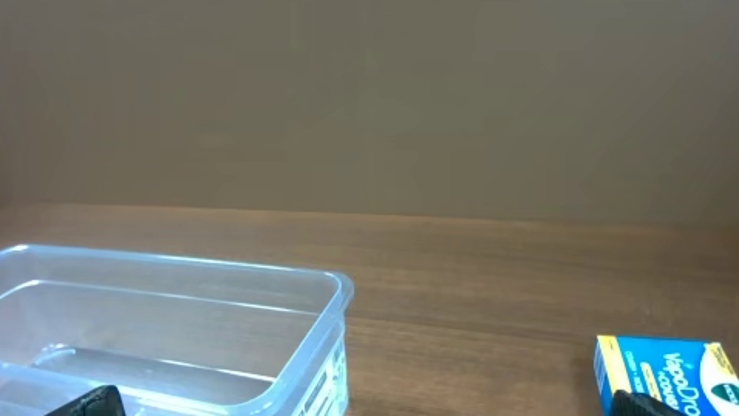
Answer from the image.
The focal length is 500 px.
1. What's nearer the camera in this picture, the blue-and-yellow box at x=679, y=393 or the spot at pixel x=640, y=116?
the blue-and-yellow box at x=679, y=393
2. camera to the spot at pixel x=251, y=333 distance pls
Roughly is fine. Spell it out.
thirty-seven centimetres
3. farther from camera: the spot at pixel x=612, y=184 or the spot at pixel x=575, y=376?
the spot at pixel x=612, y=184
